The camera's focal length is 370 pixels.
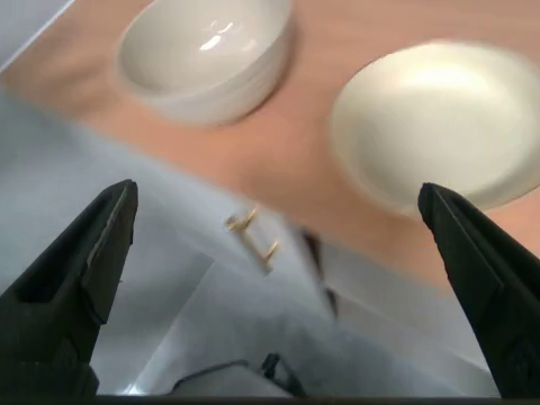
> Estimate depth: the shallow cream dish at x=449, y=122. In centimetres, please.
27 cm
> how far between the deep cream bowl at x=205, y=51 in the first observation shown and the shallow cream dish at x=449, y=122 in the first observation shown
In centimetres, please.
24 cm
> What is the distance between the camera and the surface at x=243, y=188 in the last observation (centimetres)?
29 cm
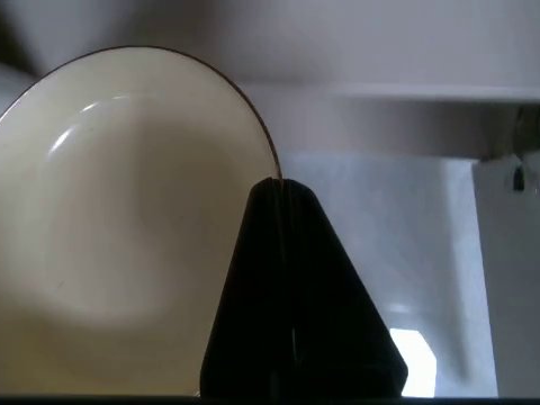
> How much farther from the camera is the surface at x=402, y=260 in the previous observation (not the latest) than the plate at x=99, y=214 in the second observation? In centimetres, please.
6 cm
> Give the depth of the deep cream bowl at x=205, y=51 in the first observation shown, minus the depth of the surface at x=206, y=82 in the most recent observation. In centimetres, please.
23 cm
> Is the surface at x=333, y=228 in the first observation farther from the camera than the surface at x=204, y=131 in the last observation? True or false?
True
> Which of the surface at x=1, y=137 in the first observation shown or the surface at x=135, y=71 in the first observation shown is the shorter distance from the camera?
The surface at x=135, y=71 in the first observation shown
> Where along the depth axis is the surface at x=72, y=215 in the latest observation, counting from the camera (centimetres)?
17 cm
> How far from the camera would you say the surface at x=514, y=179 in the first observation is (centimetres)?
23 cm
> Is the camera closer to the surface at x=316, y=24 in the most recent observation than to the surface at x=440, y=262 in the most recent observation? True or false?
True
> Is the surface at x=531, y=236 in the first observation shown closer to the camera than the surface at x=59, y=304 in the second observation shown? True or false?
False
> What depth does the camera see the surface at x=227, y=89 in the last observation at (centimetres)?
15 cm
